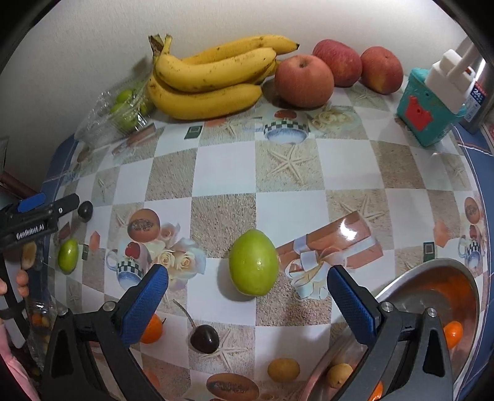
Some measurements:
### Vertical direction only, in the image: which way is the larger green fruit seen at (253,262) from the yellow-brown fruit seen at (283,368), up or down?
up

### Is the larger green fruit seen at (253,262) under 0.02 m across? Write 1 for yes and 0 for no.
0

